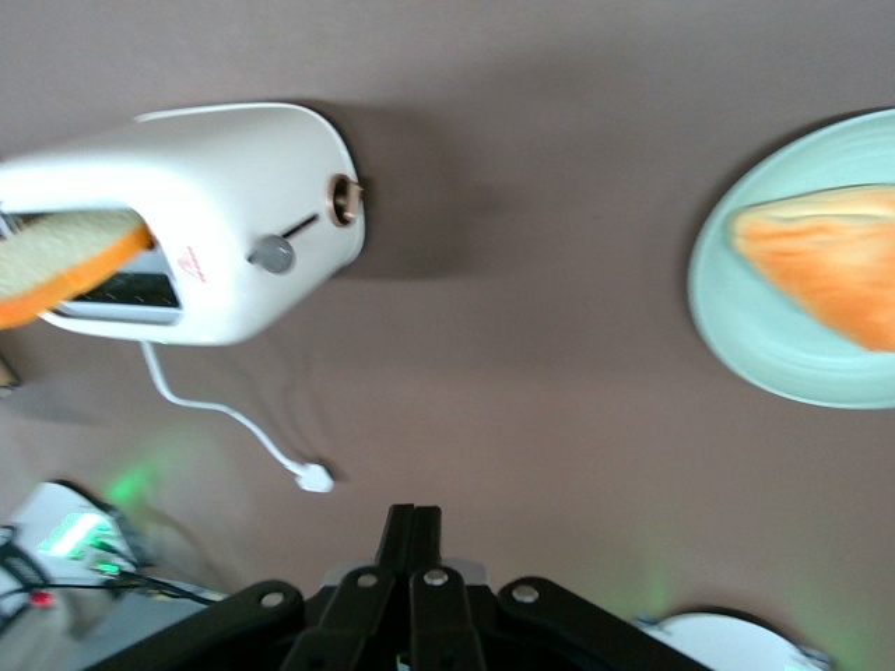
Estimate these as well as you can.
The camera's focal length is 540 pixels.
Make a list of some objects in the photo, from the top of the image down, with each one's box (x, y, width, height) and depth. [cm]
- light blue plate: [688, 110, 207, 298]; 37.7 cm
- bread slice: [731, 185, 164, 166]; 31.0 cm
- bread slice: [0, 210, 152, 119]; 30.5 cm

